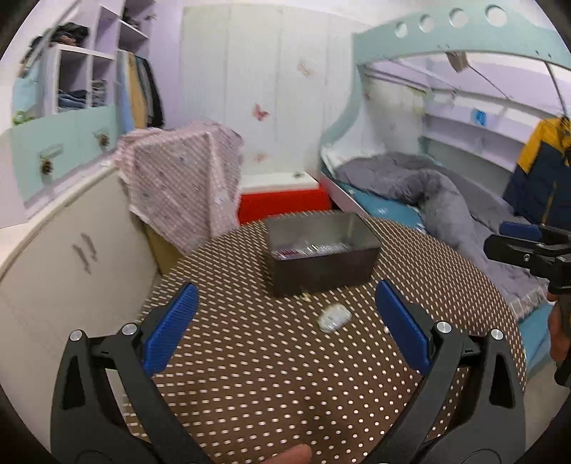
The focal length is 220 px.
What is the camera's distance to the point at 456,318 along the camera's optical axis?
0.703 feet

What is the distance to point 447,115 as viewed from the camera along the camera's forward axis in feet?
4.76

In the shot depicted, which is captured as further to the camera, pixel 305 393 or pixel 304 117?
pixel 304 117

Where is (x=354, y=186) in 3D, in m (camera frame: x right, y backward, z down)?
(0.442, -1.395, -0.227)

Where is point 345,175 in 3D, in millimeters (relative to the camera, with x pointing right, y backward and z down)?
(403, -1461, -311)

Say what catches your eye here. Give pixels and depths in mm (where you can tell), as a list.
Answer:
- dark grey open box (323, 255): 249 mm
- brown dotted cloth (250, 375): 176 mm
- small clear bag (334, 317)

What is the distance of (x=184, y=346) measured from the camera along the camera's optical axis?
19.5 cm

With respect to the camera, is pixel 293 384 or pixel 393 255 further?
pixel 393 255

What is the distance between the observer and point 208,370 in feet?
0.57

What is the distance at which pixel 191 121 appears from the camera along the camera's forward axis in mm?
1421

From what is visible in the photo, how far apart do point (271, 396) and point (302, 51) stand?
1884 millimetres

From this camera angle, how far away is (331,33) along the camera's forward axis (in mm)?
1276

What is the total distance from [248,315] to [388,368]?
17.3 centimetres

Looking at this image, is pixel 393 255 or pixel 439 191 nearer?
pixel 393 255

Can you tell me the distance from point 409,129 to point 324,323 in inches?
87.16

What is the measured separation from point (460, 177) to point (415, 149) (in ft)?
2.99

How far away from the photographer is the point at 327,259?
252 millimetres

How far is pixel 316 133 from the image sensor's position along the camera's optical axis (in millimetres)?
1693
